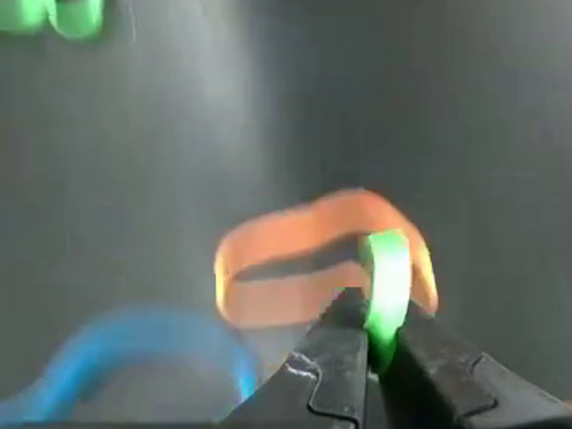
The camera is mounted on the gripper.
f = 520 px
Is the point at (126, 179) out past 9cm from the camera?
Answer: yes
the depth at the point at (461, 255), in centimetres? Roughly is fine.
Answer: 18
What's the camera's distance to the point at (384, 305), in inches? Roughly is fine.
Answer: 3
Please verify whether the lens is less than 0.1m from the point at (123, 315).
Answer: no
